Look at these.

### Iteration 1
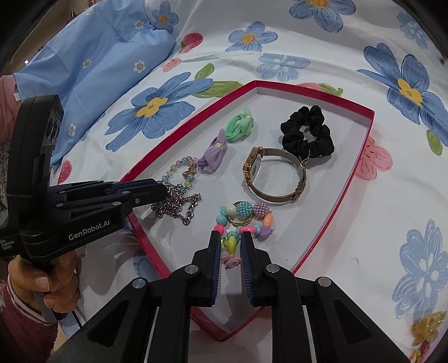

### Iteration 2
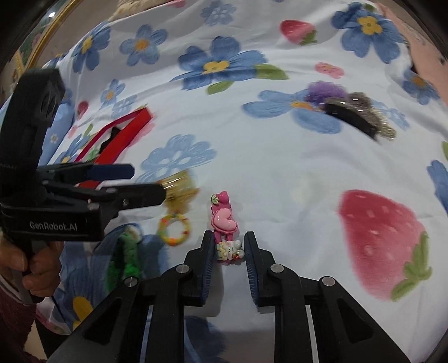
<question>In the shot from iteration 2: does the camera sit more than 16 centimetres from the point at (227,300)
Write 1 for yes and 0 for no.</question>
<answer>0</answer>
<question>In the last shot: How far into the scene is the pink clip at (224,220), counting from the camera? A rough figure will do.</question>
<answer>I'd estimate 13 centimetres.</answer>
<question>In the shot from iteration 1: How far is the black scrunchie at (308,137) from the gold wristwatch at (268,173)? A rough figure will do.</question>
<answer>About 6 centimetres.</answer>
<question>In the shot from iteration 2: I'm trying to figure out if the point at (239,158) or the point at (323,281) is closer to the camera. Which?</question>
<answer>The point at (323,281) is closer to the camera.</answer>
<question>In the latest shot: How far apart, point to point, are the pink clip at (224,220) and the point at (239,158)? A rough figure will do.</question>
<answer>Best guess: 8 centimetres.</answer>
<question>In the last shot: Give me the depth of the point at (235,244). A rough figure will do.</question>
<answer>12 centimetres.</answer>
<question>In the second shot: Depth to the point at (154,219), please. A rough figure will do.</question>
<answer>The point at (154,219) sits about 16 centimetres away.</answer>
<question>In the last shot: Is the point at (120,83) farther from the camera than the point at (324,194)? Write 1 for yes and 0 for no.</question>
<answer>1</answer>
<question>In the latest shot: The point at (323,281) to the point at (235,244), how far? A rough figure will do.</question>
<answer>7 centimetres or so.</answer>
